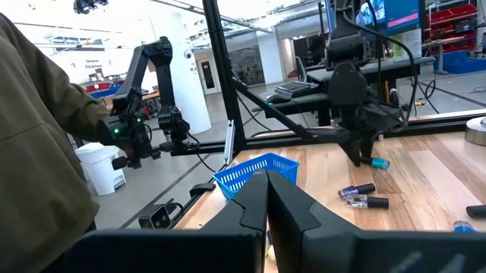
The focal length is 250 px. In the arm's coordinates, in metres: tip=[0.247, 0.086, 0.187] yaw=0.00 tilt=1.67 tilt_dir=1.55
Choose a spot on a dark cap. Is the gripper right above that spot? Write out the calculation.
Dark cap: pixel (377, 202)
Going straight down, the gripper lands: below the image
Error right in the image ≈ 0.169 m
Error up in the image ≈ 0.257 m
Image right, in the arm's axes = (cos(yaw), sin(yaw)) = (cos(0.00), sin(0.00)) = (1.000, 0.000)
Image up, in the arm's axes = (-sin(yaw), cos(yaw)) = (0.000, 1.000)
Move = error right · image right + error up · image up = 0.169 · (1.000, 0.000) + 0.257 · (0.000, 1.000) = (0.169, 0.257) m
Target = tip + move = (0.247, 0.086) + (0.169, 0.257) = (0.416, 0.343) m
Length of the move = √(0.169² + 0.257²) = 0.308 m
Lined up (within 0.02 m)? 0.308 ≥ 0.02, so no
